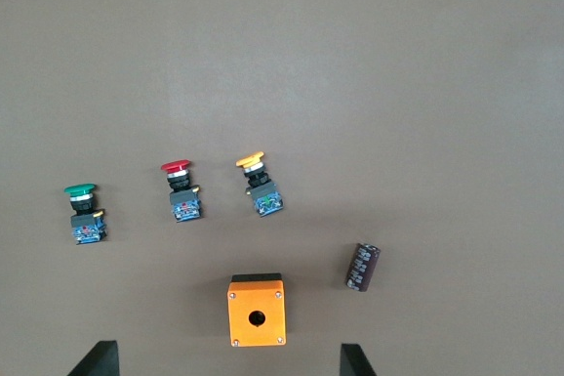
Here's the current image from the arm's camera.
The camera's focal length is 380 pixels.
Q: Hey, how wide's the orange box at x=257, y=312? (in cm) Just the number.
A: 7.2
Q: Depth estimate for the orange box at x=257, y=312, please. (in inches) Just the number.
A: 19.8
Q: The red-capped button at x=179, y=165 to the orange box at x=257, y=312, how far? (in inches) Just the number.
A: 8.6
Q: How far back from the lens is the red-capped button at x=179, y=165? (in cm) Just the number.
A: 48.6
